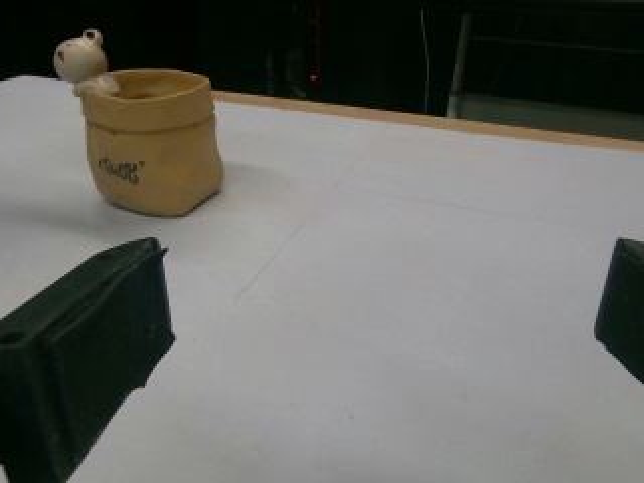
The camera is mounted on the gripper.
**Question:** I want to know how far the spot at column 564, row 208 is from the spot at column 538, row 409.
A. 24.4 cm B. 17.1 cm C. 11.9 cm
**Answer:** B.

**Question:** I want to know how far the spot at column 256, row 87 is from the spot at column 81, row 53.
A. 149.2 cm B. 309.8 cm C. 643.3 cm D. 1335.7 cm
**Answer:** A.

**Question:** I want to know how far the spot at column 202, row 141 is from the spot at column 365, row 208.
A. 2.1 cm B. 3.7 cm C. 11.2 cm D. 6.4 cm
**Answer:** C.

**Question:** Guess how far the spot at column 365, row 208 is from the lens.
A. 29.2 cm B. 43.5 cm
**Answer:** A.

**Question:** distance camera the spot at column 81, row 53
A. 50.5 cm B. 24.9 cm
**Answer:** B.

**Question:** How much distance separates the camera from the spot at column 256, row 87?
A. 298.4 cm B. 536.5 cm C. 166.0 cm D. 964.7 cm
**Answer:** C.

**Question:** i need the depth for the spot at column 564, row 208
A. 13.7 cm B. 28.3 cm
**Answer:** B.

